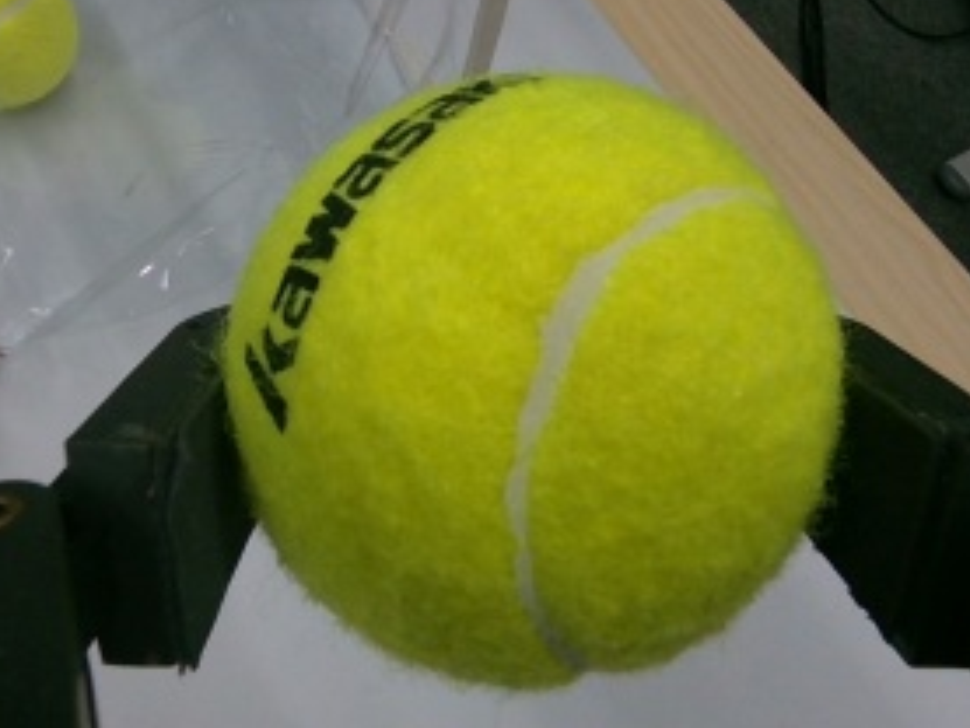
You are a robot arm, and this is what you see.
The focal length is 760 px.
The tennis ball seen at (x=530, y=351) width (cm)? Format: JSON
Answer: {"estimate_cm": 5.9}
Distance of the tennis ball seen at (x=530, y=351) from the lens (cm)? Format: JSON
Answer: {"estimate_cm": 6.2}
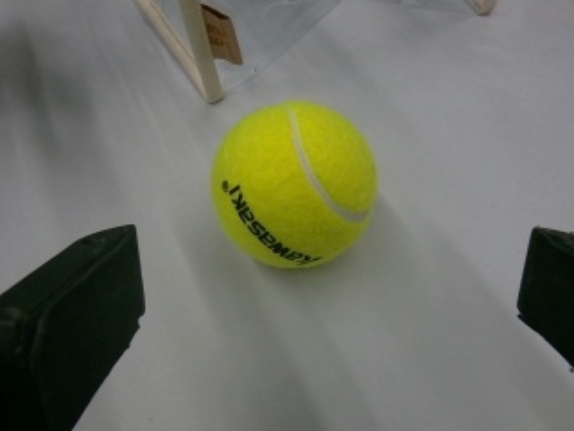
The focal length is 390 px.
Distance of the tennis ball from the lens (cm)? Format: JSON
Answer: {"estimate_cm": 12.9}
